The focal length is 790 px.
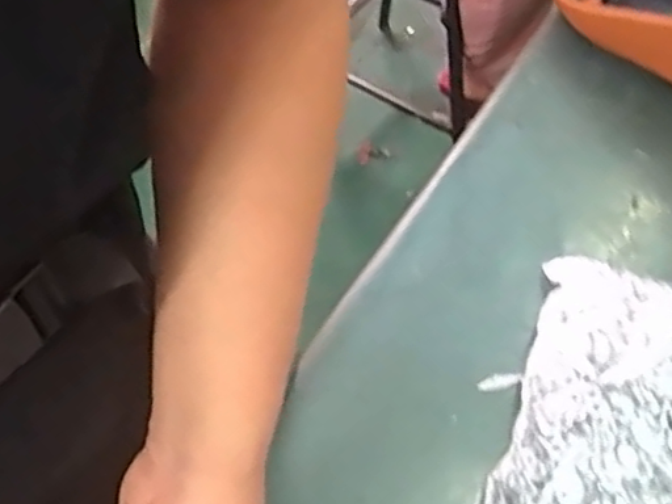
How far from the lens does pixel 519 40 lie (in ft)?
4.073

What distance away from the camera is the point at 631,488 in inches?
19.52

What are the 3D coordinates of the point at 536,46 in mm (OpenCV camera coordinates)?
(196, -200, 763)

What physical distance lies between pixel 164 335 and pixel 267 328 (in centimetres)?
4.5

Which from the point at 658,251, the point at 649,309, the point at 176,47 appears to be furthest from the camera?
the point at 658,251

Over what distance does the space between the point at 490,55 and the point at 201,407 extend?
3.638 feet

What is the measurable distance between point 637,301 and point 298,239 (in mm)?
327

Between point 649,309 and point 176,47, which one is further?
point 649,309

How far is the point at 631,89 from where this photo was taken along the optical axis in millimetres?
737

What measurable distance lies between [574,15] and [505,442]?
42.2 cm

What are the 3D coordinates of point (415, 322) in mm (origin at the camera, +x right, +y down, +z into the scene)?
(63, 55, 630)

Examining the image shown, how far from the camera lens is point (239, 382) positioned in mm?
335

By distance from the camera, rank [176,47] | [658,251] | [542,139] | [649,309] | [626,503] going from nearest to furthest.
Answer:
[176,47] → [626,503] → [649,309] → [658,251] → [542,139]

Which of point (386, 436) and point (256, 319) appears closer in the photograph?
point (256, 319)

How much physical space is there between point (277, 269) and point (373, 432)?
0.272 m

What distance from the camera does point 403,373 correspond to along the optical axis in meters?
0.604

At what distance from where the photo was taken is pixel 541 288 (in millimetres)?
638

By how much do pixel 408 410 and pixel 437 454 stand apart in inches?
1.53

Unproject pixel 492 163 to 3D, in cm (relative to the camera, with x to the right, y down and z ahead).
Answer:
(14.4, -8.1, 71.8)

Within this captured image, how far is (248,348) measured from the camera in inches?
13.31

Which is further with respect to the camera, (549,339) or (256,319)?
(549,339)

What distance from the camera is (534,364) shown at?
572 mm

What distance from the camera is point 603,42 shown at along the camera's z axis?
2.445 ft
